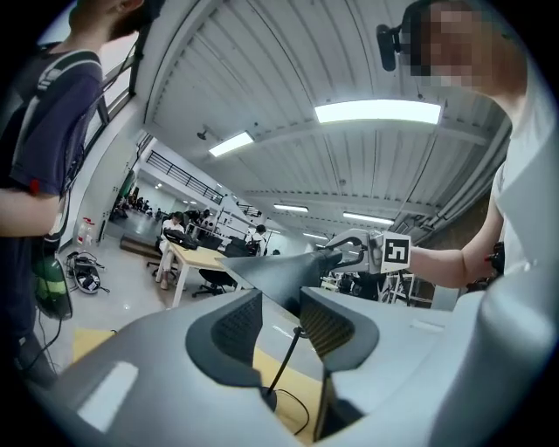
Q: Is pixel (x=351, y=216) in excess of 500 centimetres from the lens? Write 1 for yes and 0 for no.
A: 0
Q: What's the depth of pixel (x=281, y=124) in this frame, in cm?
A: 169.9 centimetres
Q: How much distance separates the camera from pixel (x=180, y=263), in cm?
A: 186.8 centimetres
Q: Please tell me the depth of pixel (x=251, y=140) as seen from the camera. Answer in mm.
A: 1727 millimetres
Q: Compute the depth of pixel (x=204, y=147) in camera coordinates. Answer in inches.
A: 106.5 inches
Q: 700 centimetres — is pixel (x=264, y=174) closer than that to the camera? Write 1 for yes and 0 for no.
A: 1
